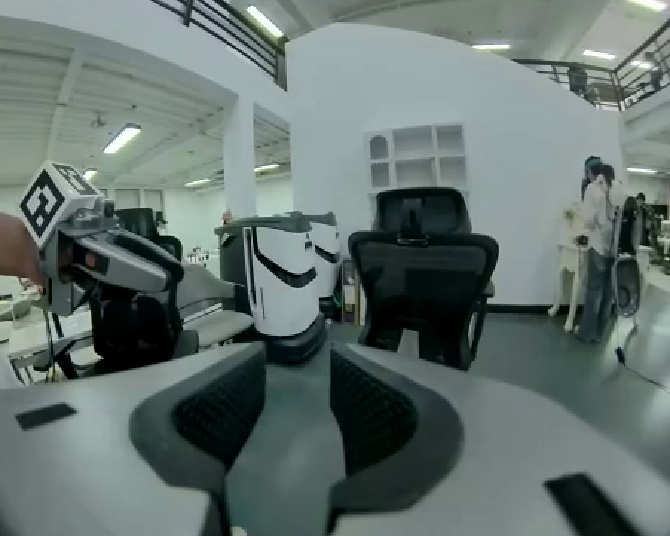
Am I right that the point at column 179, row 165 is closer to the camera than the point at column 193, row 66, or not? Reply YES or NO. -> NO
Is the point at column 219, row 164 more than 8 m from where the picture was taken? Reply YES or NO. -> NO
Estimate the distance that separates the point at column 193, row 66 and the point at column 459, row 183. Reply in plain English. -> Roughly 2.73 m in a straight line.
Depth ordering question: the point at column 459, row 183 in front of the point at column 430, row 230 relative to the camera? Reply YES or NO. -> NO
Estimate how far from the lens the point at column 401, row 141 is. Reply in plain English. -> Somewhere near 2.10 m.
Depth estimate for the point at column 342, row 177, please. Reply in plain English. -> The point at column 342, row 177 sits about 2.49 m away.
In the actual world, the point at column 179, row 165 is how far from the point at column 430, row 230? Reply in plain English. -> Estimated: 5.99 m.
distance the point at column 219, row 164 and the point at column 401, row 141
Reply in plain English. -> Around 4.67 m.
